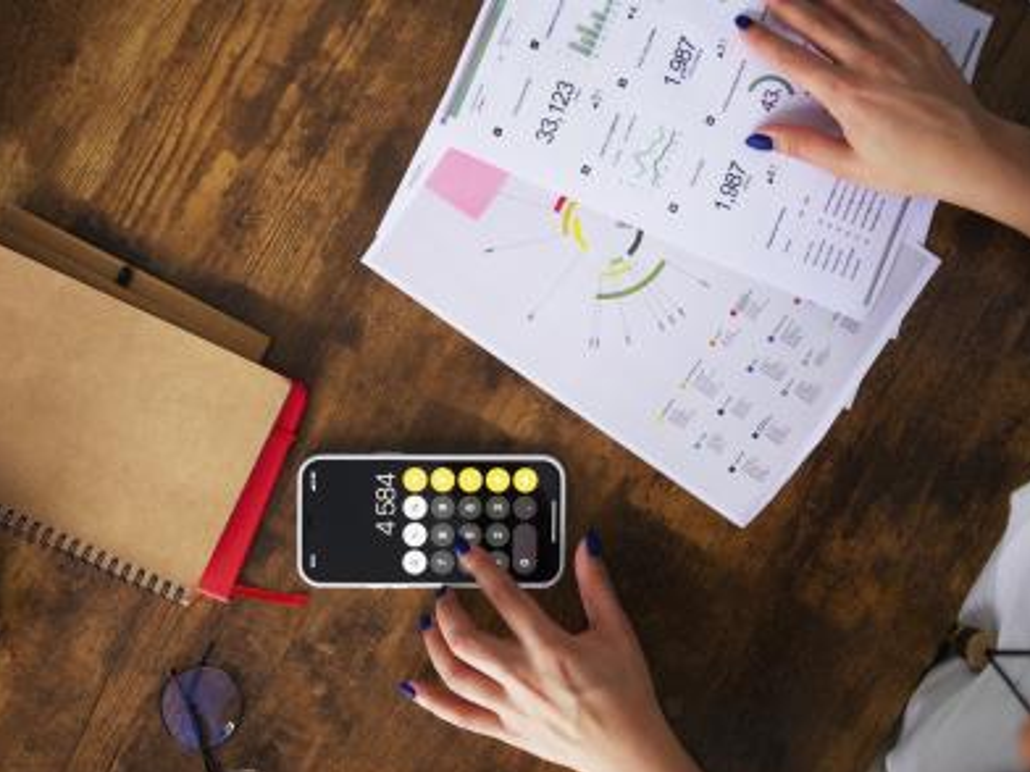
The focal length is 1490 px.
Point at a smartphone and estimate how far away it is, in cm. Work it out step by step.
Location: (429, 518)
Edges: (298, 523), (563, 515)
Size in pixels = √((563 - 298)² + (523 - 515)²) = 265 px
Actual size ≈ 14.8 cm
Distance from the camera = focal length · actual size / size in pixels = 1490 · 14.8 / 265 = 83.2 cm
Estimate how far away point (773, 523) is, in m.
0.842
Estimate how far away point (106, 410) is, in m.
0.806
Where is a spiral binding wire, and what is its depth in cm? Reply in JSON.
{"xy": [24, 526], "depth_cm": 80.7}
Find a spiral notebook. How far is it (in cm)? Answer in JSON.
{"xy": [88, 426], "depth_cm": 80.5}
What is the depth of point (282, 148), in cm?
82.0
